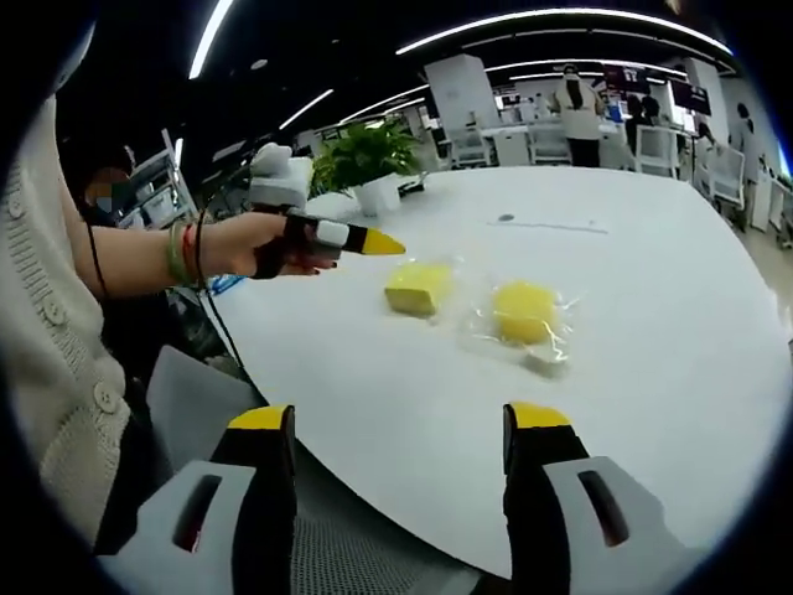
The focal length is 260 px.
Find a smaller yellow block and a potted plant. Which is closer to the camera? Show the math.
Smaller yellow block: pixel (416, 288), depth ~ 38.3 cm
Potted plant: pixel (356, 161), depth ~ 72.0 cm
Comparison: 38.3 < 72.0
Closer to the camera: smaller yellow block
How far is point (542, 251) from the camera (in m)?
0.426
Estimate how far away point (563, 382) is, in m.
0.226
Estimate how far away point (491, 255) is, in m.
0.467
